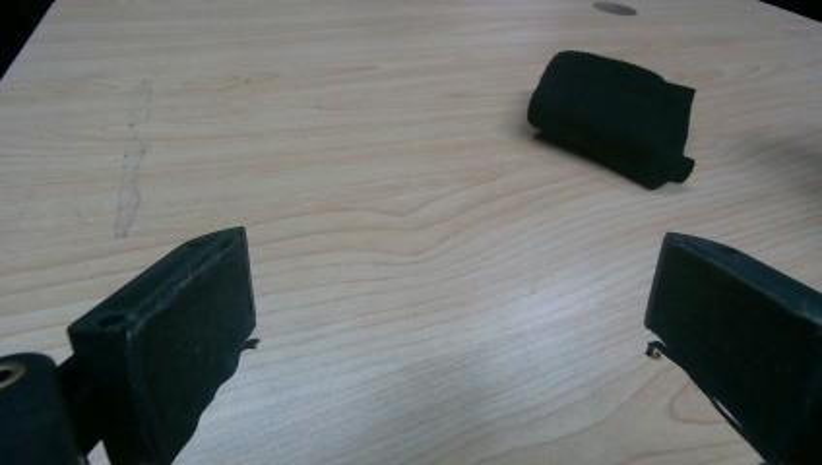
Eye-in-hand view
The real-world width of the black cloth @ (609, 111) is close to nine centimetres.
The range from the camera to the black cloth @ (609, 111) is twenty-three centimetres.
